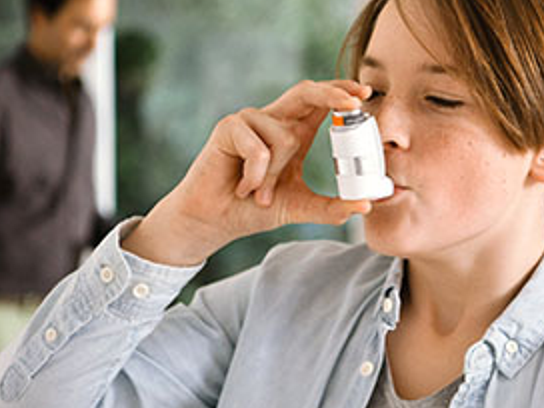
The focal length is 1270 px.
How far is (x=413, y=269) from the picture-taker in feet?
4.41

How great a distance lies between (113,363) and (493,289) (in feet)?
1.27

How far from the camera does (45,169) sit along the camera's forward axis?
3276mm

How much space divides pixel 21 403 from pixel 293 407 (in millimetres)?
265

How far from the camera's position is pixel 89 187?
340cm

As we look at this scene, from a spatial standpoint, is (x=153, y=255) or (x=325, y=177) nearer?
(x=153, y=255)

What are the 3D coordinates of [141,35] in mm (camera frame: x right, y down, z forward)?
(-394, -512, 3930)

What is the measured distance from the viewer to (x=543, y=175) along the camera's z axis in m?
1.25

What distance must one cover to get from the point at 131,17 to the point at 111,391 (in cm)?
273

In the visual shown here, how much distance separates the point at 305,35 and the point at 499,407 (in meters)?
2.82

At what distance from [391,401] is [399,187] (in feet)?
0.75

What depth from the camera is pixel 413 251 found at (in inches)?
46.9

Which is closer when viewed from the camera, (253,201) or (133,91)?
(253,201)

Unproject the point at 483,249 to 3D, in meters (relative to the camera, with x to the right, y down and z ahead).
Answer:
(0.21, 0.05, 1.28)

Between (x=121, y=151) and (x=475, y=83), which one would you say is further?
(x=121, y=151)

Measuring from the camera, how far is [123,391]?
4.35ft

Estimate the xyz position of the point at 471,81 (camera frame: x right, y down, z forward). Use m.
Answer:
(0.18, -0.11, 1.16)

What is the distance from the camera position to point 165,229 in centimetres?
123

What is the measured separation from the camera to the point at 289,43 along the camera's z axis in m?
3.91

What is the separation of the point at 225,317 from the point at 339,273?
0.13 meters

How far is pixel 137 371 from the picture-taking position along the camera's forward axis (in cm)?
133
